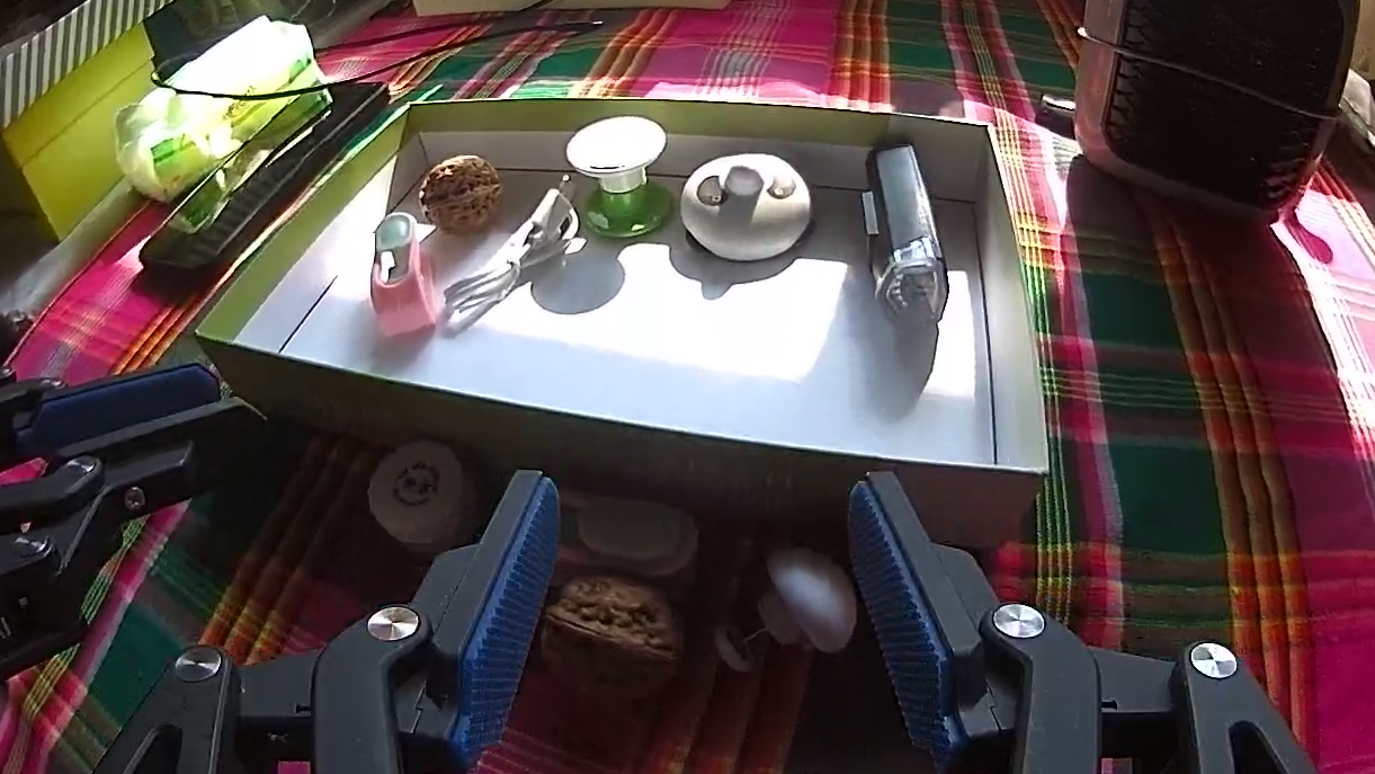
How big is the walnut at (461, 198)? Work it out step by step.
Actual span ≈ 3.0 cm
Opposite edges: (461, 154), (461, 233)
Span in pixels = 233 - 154 = 79 px
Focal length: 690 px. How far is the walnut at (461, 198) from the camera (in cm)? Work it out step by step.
Depth = focal length × actual span / span in pixels = 690 × 3.0 / 79 = 26.2 cm
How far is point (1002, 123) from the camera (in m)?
0.290
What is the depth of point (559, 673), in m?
0.131
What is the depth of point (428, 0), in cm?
47.3
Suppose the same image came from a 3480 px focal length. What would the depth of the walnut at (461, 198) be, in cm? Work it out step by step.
Depth = focal length × actual span / span in pixels = 3480 × 3.0 / 79 = 132.2 cm
